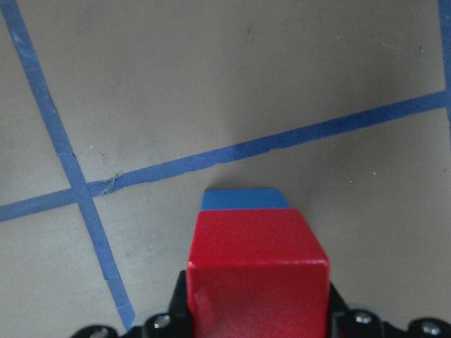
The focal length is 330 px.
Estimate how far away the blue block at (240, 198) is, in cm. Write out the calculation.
True span ≈ 4.9 cm
Edge pixels: (201, 199), (284, 198)
Span in pixels = √((284 − 201)² + (199 − 198)²) = 83 px
Depth = focal length × true span ÷ span in pixels = 330 × 4.9 ÷ 83 = 19.5 cm
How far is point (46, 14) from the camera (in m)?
0.181
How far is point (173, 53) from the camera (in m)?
0.189
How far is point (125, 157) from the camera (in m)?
0.202
